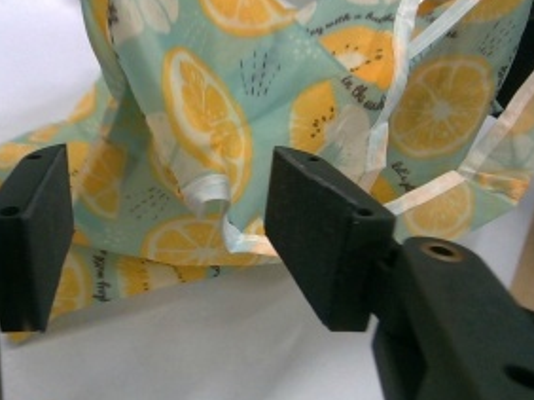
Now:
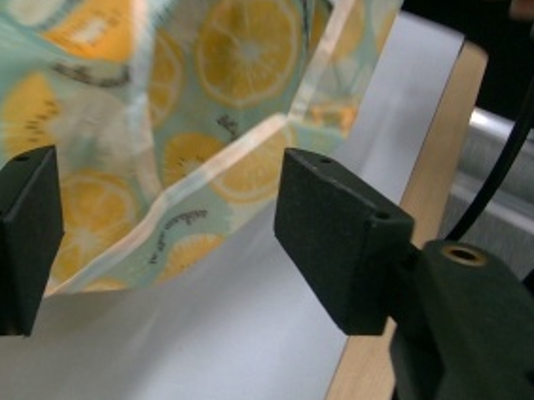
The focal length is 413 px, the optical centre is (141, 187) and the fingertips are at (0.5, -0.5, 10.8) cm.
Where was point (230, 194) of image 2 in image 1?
[415, 228]
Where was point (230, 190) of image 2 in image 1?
[416, 225]
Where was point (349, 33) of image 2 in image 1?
[529, 114]
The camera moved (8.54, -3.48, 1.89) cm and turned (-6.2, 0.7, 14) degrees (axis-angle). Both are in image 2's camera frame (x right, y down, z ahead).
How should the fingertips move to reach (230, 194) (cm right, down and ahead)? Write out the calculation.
In image 1: (415, 228)
Lens distortion: small
With the camera's turn undone = (415, 228) rotated by (6.2, -0.7, -14) degrees = (405, 117)
Parallax in x = 405 - 230 = 175 px
Pixels from centre = 405 - 141 = 264 px
Depth = (focal length · move right - pixels from centre · move ahead) / parallax = (413 · 8.54 - 264 · 1.89) / 175 = (3527.02 - 498.96) / 175 = 3028.06 / 175 = 17.3 cm
Right of the camera = (x - centre x) · depth / focal length = (230 - 141) · 17.3 / 413 = 3.7 cm
Down from the camera = (y - centre y) · depth / focal length = (194 - 187) · 17.3 / 413 = 0.3 cm
Offset = (right, down, depth) - fingertips = (3.7, 0.3, 17.3) - (0.5, -0.5, 10.8) = (3.2, 0.8, 6.5) cm
Would closing now pinch that exact spot? no
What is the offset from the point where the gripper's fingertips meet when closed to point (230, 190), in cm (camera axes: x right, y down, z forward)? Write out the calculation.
In image 1: (416, 225)
Lens distortion: small
With the camera's turn undone = (416, 225) rotated by (6.2, -0.7, -14) degrees = (406, 114)
Parallax in x = 406 - 230 = 176 px
Pixels from centre = 406 - 141 = 265 px
Depth = (focal length · move right - pixels from centre · move ahead) / parallax = (413 · 8.54 - 265 · 1.89) / 176 = (3527.02 - 500.85) / 176 = 3026.17 / 176 = 17.2 cm
Right of the camera = (x - centre x) · depth / focal length = (230 - 141) · 17.2 / 413 = 3.7 cm
Down from the camera = (y - centre y) · depth / focal length = (190 - 187) · 17.2 / 413 = 0.1 cm
Offset = (right, down, depth) - fingertips = (3.7, 0.1, 17.2) - (0.5, -0.5, 10.8) = (3.2, 0.6, 6.4) cm
Would closing now pinch that exact spot? no
